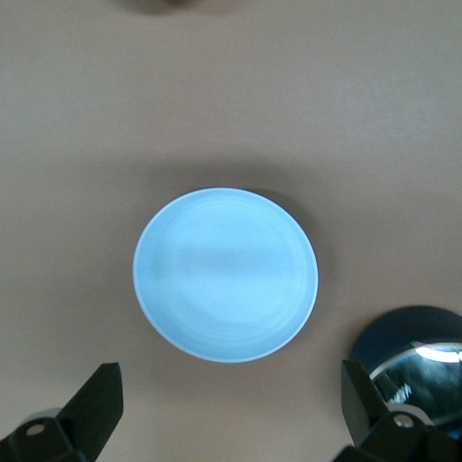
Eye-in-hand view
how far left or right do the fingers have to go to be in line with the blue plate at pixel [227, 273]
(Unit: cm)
1.9 cm left

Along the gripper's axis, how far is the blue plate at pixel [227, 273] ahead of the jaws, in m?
0.254 m

